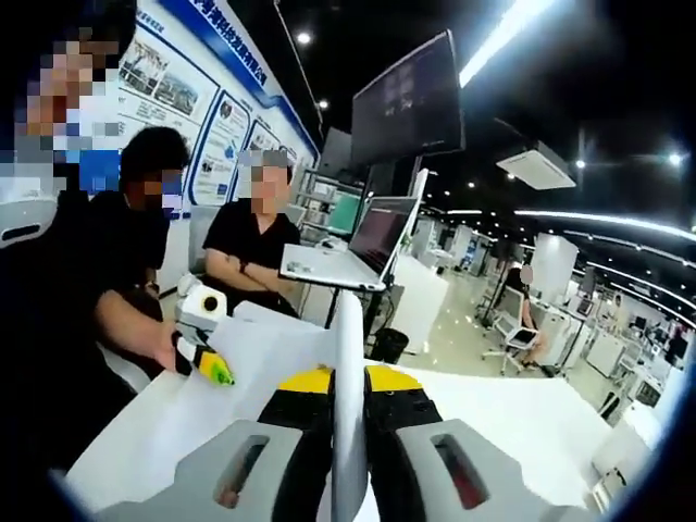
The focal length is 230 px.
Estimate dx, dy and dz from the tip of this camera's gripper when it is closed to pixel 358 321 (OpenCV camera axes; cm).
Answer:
(-0.6, -2.2, 0.2)

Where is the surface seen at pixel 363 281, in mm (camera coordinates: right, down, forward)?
(38, 43, 573)

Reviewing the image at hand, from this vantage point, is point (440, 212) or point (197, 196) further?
point (440, 212)

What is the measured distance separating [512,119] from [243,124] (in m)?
3.056

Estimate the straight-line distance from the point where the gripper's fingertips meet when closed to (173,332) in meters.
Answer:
0.280

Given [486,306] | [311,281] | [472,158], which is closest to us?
[311,281]

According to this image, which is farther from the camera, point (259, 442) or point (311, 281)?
point (311, 281)

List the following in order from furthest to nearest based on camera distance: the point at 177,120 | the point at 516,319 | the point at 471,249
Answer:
the point at 471,249
the point at 516,319
the point at 177,120

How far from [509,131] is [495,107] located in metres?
0.489

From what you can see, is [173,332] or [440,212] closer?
[173,332]

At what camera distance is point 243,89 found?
61.59 inches

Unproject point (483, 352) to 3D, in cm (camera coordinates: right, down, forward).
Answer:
(180.8, 119.6, 252.3)

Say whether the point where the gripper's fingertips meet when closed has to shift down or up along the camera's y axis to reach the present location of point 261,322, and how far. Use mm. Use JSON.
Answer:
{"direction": "down", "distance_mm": 83}

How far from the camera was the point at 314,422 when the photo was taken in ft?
0.197

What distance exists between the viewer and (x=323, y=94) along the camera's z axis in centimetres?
286.1

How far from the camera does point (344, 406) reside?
3.12 inches

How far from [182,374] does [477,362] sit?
2.865 m

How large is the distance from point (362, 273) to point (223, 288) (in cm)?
64.9

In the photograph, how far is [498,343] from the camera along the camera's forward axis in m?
2.943

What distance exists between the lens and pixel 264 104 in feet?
6.805

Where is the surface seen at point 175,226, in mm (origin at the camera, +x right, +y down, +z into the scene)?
(-1418, -305, 1466)

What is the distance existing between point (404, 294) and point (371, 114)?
1.516 m

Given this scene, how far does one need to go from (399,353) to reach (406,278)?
643 mm

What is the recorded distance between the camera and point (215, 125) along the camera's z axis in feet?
4.825

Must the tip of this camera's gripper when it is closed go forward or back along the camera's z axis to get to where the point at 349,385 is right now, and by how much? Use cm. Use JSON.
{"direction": "back", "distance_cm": 4.2}

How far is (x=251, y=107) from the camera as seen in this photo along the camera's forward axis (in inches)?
73.61

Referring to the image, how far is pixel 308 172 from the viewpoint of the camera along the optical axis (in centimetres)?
469.6
